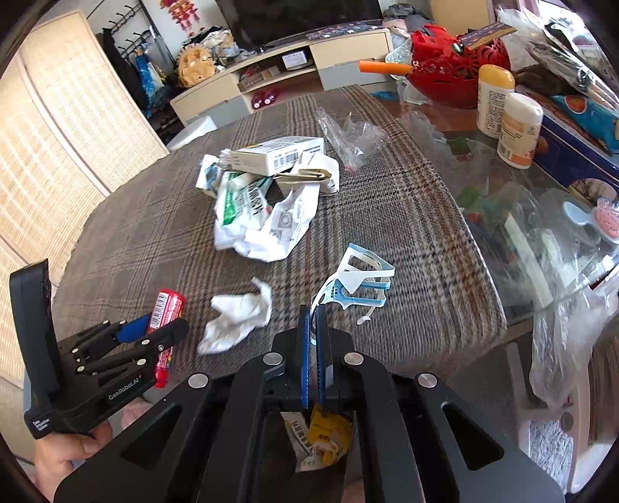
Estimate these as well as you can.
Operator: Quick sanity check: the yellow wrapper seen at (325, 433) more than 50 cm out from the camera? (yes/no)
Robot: no
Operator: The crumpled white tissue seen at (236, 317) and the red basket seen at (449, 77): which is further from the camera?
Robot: the red basket
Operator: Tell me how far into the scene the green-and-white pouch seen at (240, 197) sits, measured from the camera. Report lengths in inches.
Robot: 9.3 in
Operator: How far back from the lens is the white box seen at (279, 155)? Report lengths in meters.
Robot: 0.225 m
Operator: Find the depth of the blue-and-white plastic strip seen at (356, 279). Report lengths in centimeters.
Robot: 13.8 cm
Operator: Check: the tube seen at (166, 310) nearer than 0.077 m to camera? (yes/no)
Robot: no
